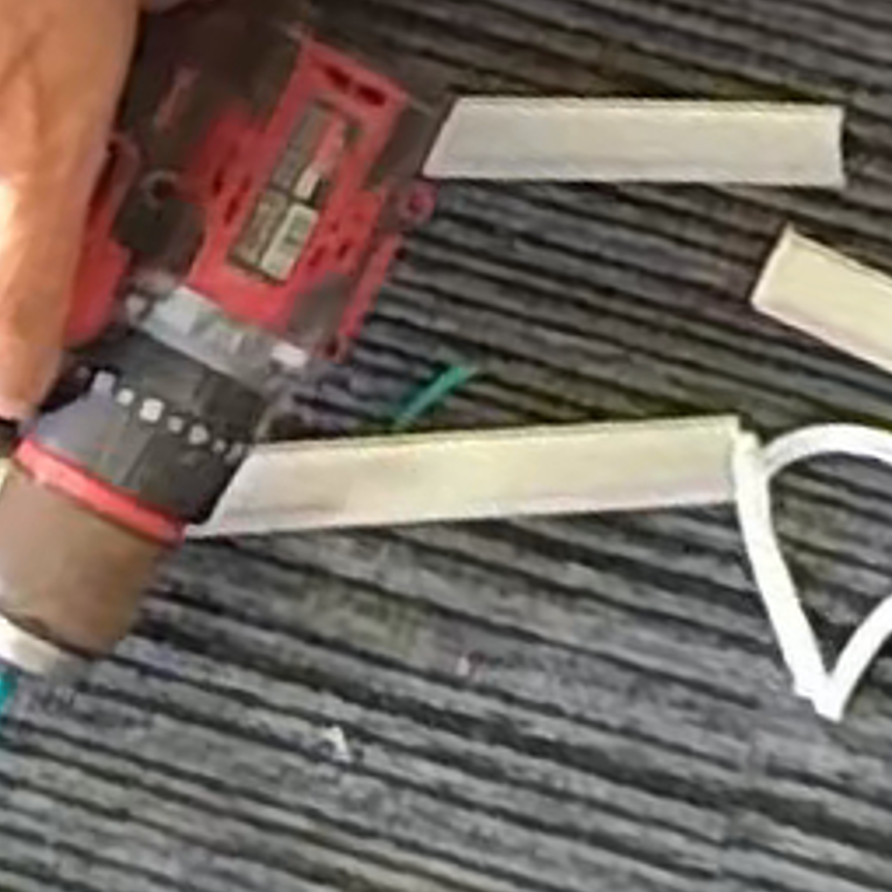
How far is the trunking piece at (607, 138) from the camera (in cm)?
54.8
